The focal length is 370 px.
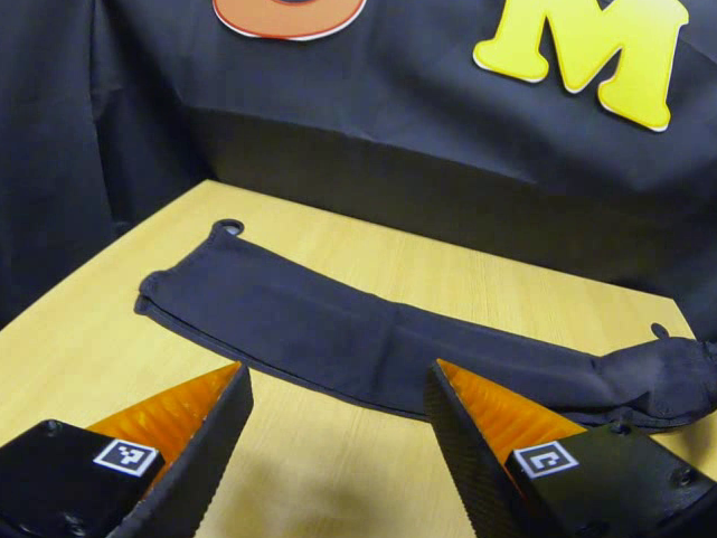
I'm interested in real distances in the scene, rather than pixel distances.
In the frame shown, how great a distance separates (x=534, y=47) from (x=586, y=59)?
87 millimetres

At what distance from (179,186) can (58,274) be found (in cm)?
38.6

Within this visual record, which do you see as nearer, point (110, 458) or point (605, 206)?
point (110, 458)

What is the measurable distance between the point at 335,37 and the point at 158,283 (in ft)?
1.548

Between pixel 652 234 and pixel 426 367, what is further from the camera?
pixel 652 234

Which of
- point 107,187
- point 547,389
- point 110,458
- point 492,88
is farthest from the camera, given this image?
point 107,187

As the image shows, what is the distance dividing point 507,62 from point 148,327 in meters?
0.619

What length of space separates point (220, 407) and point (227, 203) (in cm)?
59.8

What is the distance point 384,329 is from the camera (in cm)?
41.5

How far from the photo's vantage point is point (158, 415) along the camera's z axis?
97 millimetres

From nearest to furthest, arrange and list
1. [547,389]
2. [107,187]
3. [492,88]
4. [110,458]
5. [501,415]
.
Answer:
[110,458] < [501,415] < [547,389] < [492,88] < [107,187]

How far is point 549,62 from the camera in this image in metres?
0.383

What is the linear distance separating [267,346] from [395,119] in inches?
16.02

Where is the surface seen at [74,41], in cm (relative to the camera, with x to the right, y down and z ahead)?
(-56.2, -48.0, 38.9)

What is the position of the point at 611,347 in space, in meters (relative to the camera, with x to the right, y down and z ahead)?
(0.401, 0.156, 0.458)

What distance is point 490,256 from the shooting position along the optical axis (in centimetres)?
64.2

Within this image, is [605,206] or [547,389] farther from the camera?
[605,206]

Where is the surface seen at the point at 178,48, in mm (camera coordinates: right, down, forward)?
(-327, -440, 468)

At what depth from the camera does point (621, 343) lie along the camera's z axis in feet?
1.523

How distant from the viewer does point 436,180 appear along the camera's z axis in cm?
55.1

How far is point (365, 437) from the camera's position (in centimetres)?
30.6

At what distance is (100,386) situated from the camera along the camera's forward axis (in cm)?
27.5

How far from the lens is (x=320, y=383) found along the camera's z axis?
1.127ft
